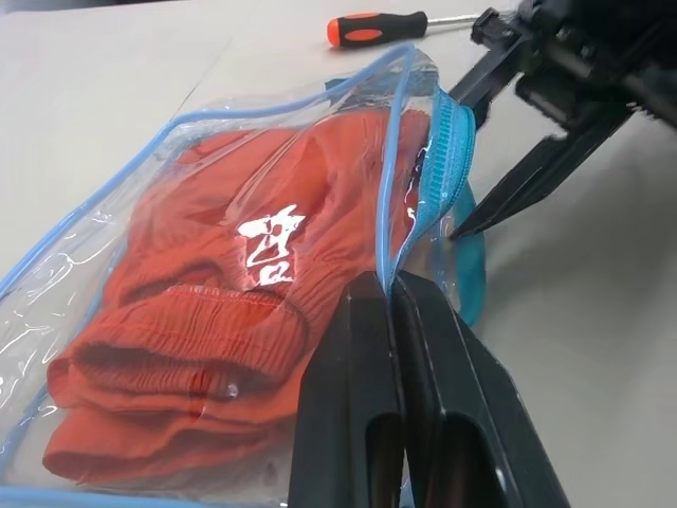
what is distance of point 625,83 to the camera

approx. 15.0 centimeters

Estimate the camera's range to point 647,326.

approx. 19.9 centimeters

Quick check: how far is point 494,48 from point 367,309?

approx. 14.6 centimeters

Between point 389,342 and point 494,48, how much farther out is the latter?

approx. 10.1 centimeters

